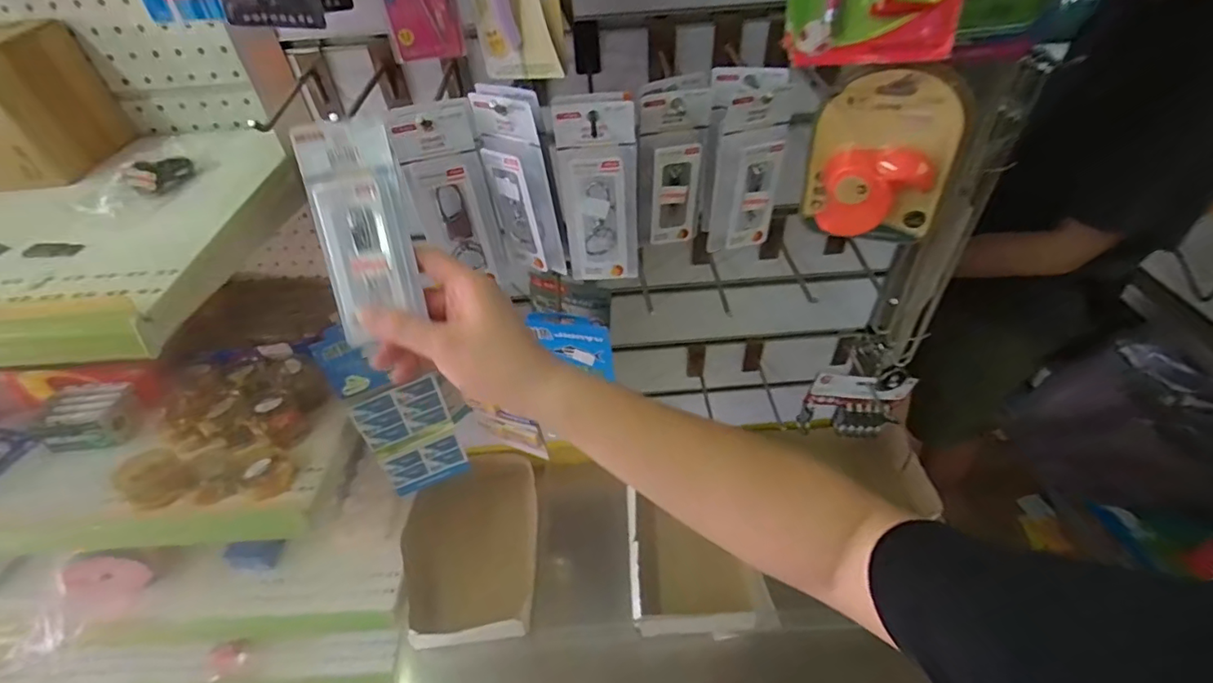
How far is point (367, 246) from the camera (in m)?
0.346
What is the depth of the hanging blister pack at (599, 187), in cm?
44.1
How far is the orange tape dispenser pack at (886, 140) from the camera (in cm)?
44.2
